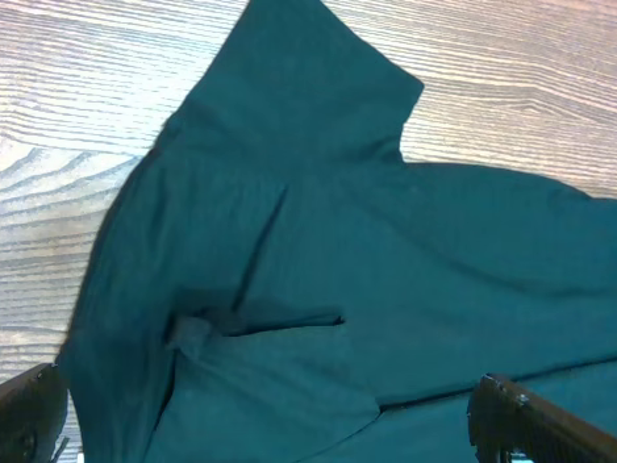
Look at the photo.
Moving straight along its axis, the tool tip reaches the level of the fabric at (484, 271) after 263 mm.
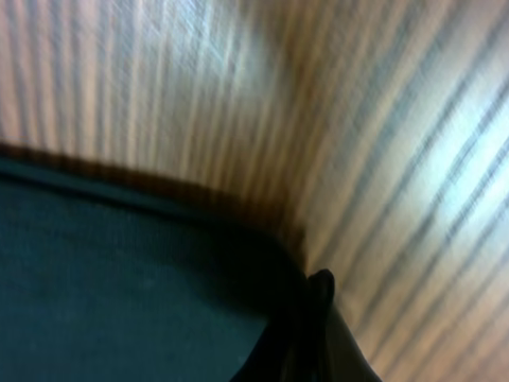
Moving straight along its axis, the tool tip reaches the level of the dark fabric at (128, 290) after 8 mm.
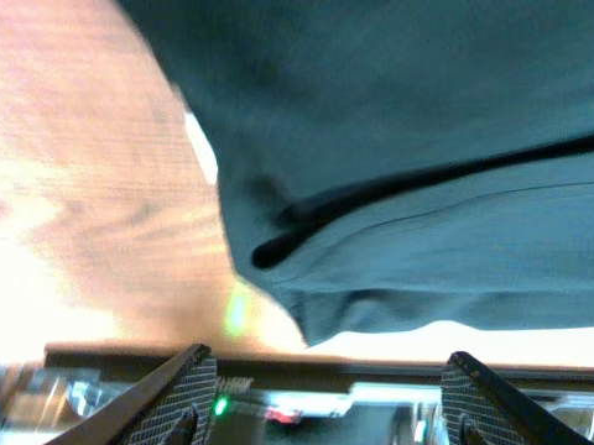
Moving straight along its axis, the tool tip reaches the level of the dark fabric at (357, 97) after 43 mm.
